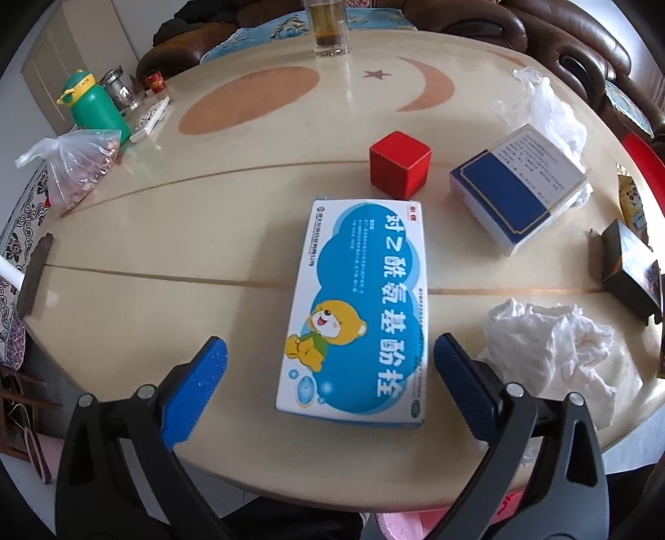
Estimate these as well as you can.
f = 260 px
More than 11 centimeters between the camera and pixel (269, 119)?
(a) Yes
(b) No
a
how far past pixel (228, 378) is pixel (279, 214), depth-wise
(a) 2.4 centimeters
(b) 4.4 centimeters
(c) 0.7 centimeters
(d) 1.3 centimeters
b
hey which is further back, pixel (282, 329) or pixel (278, 146)
(a) pixel (278, 146)
(b) pixel (282, 329)
a
How much distance separates the camera from pixel (177, 315)?
(a) 9.5 centimeters
(b) 14.1 centimeters
b
How much distance lies between pixel (282, 329) and pixel (269, 119), point to point?
(a) 33.5 centimeters
(b) 21.4 centimeters
(c) 13.7 centimeters
b
Give me the depth of pixel (286, 66).
(a) 31.5 centimeters
(b) 20.5 centimeters
a
